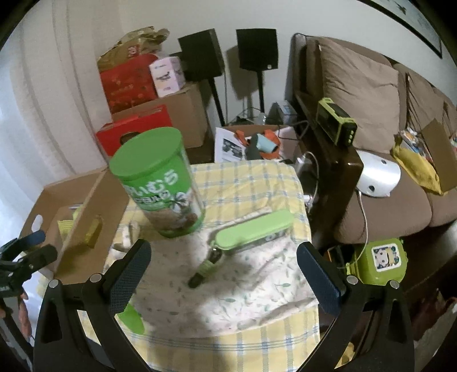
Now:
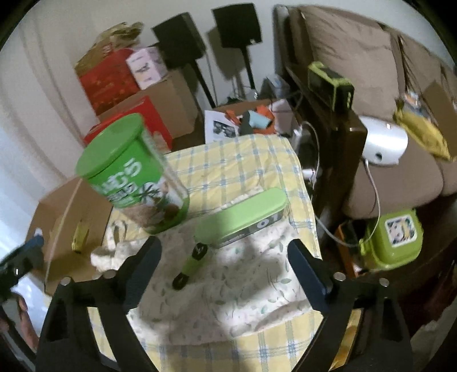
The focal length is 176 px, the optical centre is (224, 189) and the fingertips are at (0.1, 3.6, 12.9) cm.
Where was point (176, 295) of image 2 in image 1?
[191, 292]
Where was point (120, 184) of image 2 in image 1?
[156, 190]
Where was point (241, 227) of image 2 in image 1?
[252, 239]
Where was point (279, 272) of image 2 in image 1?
[281, 278]
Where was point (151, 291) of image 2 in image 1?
[168, 288]
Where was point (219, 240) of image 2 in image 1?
[233, 247]
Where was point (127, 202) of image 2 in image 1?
[157, 206]
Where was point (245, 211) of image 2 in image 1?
[256, 226]
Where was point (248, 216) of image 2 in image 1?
[258, 230]
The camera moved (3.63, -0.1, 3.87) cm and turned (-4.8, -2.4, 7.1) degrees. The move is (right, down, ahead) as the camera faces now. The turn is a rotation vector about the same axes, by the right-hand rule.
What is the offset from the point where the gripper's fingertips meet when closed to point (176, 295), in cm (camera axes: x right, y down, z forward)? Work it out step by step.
In image 1: (191, 292)
Lens distortion: too large to triangulate
Depth by eye ≈ 16.8 cm
Right of the camera ≈ -5.5 cm
Down from the camera ≈ 12.0 cm
Offset = (right, down, depth) - fingertips = (-5.5, 12.0, 16.8) - (0.1, 3.6, 12.9) = (-5.6, 8.4, 3.9) cm
Is that point where the fingertips would close? no
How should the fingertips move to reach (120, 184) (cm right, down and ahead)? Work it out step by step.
In image 1: (156, 190)
Lens distortion: too large to triangulate
Depth by eye ≈ 15.8 cm
Right of the camera ≈ -10.7 cm
Down from the camera ≈ -0.6 cm
Offset = (right, down, depth) - fingertips = (-10.7, -0.6, 15.8) - (0.1, 3.6, 12.9) = (-10.8, -4.2, 2.9) cm
Is that point where the fingertips would close? no
